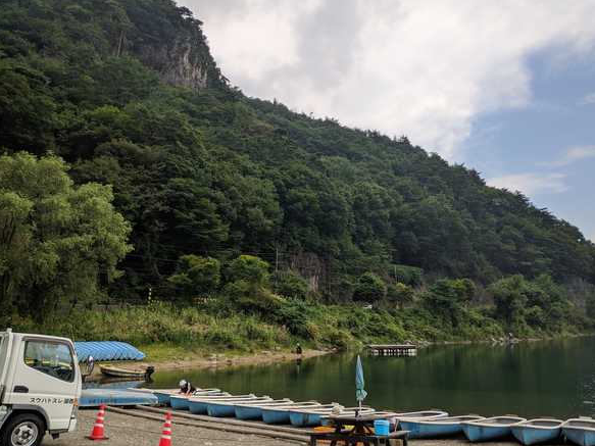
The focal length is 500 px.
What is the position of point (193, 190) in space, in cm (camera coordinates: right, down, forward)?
(-1258, -395, 6029)

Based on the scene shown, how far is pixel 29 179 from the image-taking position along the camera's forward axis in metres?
32.3

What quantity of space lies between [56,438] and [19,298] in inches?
1006

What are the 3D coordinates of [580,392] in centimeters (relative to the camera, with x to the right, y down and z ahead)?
(1699, 1018, 2954)

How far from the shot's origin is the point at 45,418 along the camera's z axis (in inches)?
414

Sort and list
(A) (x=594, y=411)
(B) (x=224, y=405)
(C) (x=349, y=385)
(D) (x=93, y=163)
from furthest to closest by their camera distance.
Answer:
(D) (x=93, y=163) > (C) (x=349, y=385) > (A) (x=594, y=411) > (B) (x=224, y=405)

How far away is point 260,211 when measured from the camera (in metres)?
71.9

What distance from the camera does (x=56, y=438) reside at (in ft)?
37.9

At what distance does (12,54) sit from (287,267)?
5041 cm

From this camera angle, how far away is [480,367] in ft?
141

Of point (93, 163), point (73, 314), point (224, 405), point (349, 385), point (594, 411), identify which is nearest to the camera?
point (224, 405)

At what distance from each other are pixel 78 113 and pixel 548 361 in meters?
61.9

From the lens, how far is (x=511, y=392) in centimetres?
2909

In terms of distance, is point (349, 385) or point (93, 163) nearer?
point (349, 385)

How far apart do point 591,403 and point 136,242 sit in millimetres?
46307

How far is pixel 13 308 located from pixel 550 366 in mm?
43134

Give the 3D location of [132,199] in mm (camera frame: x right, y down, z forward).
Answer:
(-18058, -2561, 54575)

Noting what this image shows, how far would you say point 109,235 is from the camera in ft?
110

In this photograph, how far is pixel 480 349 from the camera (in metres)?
66.0

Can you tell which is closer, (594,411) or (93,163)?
(594,411)

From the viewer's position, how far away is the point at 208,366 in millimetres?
40112

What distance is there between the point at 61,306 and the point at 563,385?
3511 centimetres

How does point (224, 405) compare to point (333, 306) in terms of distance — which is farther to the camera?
point (333, 306)
